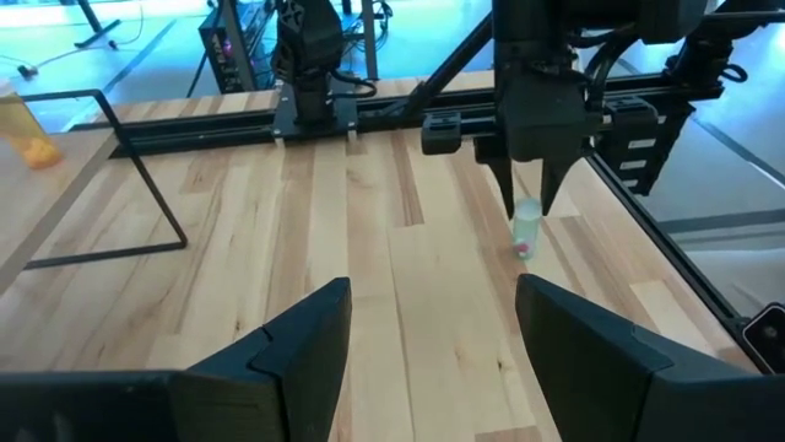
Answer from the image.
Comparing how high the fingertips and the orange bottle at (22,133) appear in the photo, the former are lower.
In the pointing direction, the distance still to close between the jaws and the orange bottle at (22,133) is 0.195 m.
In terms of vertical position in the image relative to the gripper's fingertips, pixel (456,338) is further down.
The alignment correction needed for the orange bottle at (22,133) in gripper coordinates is 0.284 m to the left and 0.020 m up.
